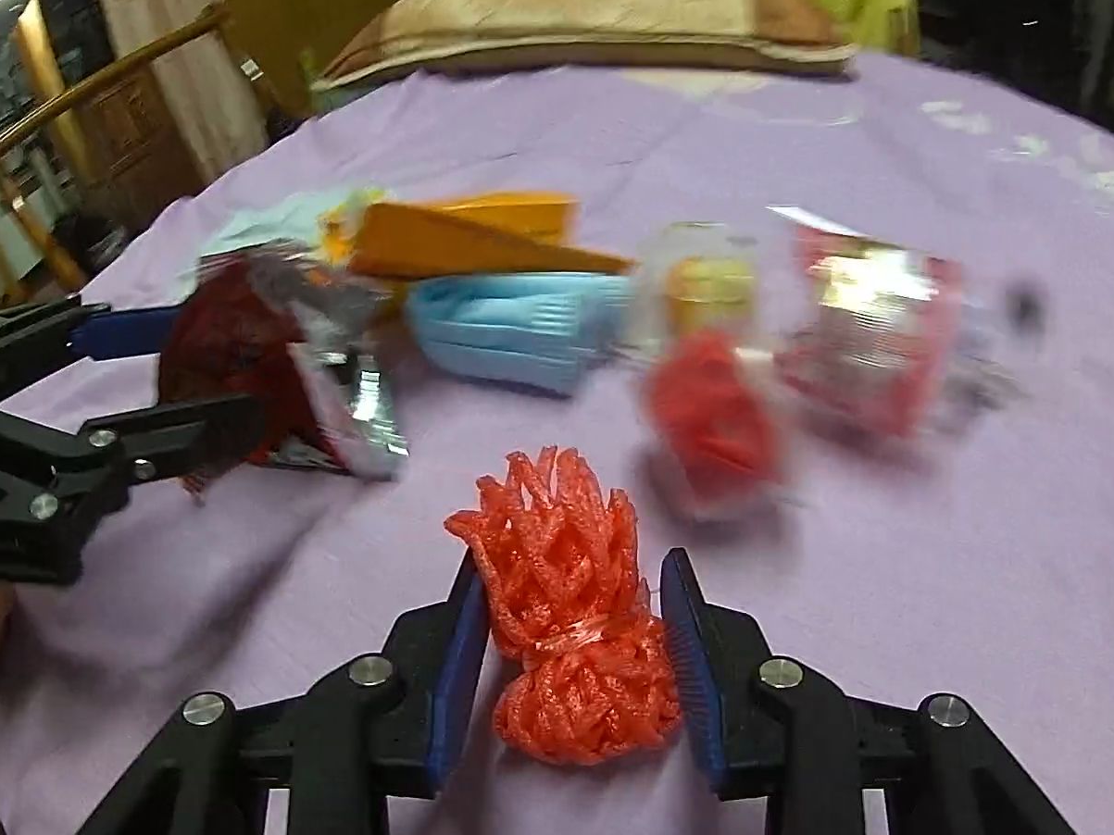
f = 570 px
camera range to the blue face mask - 7.1 inches
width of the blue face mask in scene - 1.5 inches
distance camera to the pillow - 18.2 inches
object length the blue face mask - 2.9 inches
